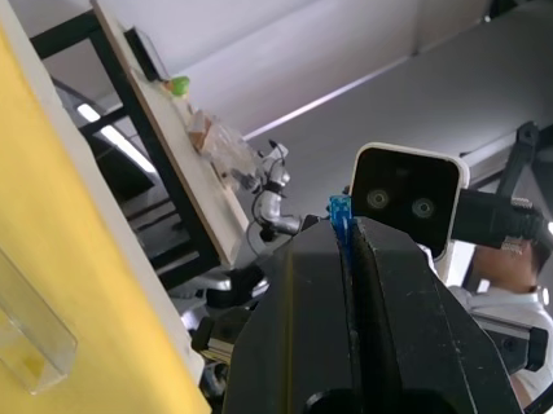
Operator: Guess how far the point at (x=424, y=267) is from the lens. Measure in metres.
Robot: 0.075
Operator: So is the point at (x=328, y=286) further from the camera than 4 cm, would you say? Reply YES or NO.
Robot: YES.
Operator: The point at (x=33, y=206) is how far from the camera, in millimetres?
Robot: 414
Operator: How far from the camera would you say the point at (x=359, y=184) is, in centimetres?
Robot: 20.6
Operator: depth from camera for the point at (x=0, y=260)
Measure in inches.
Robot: 11.1
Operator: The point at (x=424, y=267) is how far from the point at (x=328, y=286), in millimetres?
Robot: 15
